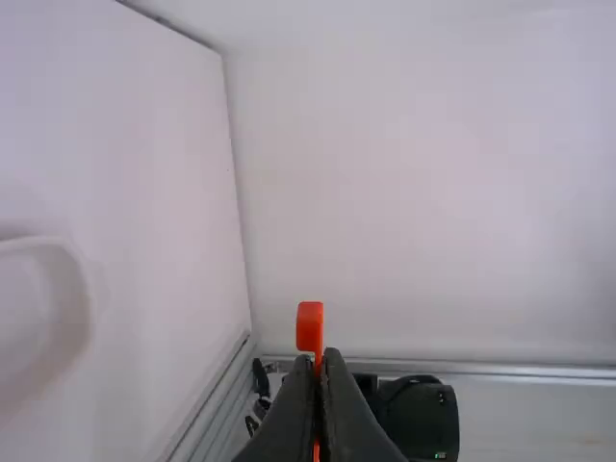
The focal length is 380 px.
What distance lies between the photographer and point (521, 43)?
0.776 metres

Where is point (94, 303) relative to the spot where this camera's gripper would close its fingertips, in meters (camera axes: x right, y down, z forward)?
(-0.241, 0.040, 0.310)

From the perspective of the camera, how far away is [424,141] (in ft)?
2.794

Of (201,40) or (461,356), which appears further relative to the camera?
(461,356)

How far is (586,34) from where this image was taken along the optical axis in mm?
754

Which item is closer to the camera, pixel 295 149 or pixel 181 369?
pixel 181 369

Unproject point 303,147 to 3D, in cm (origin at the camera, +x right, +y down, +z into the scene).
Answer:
(-3.0, -20.7, 89.8)

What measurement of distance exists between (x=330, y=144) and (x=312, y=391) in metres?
0.850

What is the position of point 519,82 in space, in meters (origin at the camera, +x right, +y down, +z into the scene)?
(0.432, -0.325, 0.793)

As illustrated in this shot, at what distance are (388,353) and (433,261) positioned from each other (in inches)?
11.03

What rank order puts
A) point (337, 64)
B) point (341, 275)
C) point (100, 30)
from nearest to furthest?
point (100, 30), point (337, 64), point (341, 275)

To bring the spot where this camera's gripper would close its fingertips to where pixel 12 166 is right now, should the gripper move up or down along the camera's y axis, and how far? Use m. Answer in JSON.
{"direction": "up", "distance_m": 0.101}

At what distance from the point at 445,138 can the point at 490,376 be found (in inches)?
23.12

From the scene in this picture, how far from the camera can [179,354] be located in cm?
65.0

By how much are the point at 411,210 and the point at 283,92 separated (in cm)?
40.8

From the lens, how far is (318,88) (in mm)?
861

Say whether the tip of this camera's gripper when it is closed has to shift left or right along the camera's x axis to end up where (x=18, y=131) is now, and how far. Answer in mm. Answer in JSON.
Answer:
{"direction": "left", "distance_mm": 294}

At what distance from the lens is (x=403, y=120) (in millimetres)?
849

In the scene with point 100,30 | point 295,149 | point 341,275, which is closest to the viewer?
point 100,30

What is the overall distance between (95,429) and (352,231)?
2.113 feet

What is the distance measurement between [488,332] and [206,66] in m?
0.906

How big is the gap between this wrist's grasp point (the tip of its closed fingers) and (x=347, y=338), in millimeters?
942

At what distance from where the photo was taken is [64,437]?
1.346 feet

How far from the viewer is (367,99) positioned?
0.851 m

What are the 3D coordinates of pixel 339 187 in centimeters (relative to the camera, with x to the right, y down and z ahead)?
(5.5, -11.4, 90.8)

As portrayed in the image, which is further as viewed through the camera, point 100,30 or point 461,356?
point 461,356

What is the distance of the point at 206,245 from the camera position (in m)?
0.765
